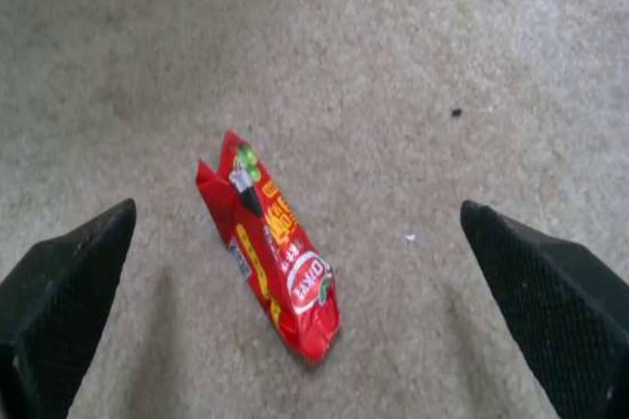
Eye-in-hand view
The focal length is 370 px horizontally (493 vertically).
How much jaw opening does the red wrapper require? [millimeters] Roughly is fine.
30 mm

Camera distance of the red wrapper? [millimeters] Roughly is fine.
152 mm

